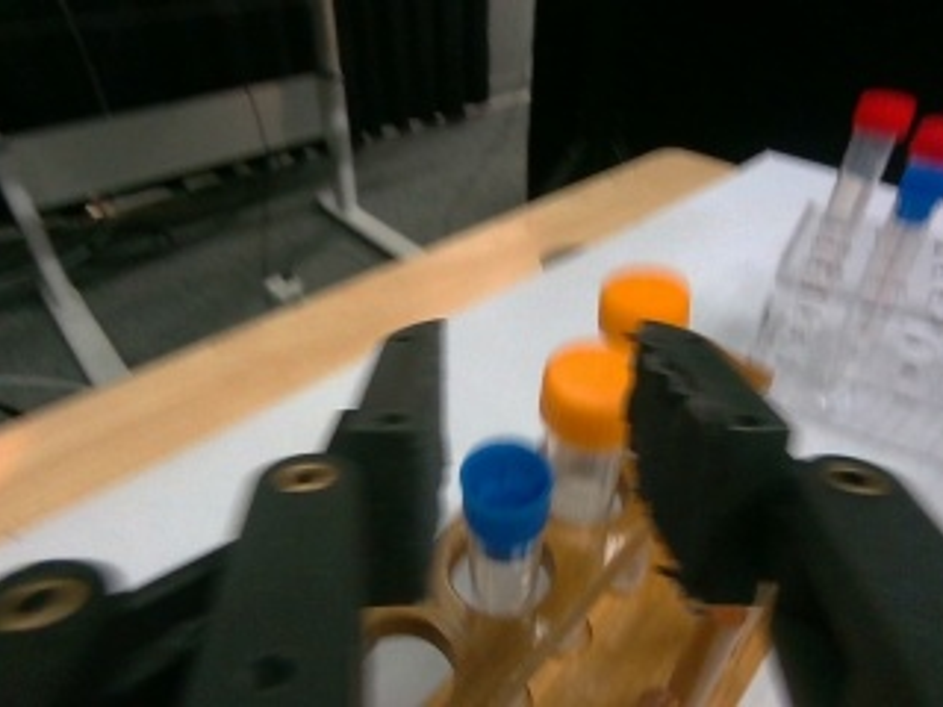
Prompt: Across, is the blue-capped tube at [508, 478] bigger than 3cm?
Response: no

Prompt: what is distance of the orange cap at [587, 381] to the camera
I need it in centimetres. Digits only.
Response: 12.4

